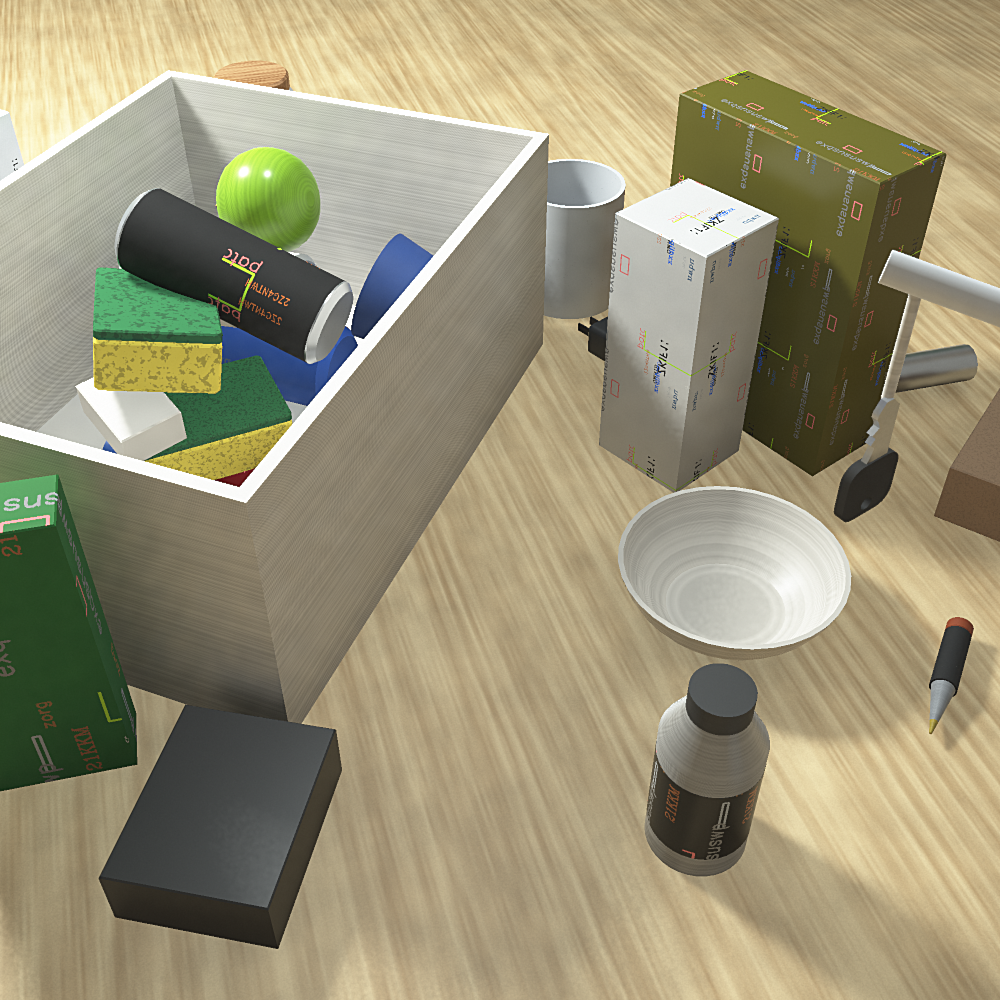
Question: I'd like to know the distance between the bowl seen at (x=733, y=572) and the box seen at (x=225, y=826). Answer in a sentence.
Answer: The estimated distance from the box seen at (x=225, y=826) to the bowl seen at (x=733, y=572) is 337 mm.

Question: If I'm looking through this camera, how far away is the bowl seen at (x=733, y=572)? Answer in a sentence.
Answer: Looking through the camera, the bowl seen at (x=733, y=572) is about 720 mm away.

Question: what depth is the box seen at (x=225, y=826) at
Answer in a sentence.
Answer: The image puts the box seen at (x=225, y=826) at a depth of 551 mm.

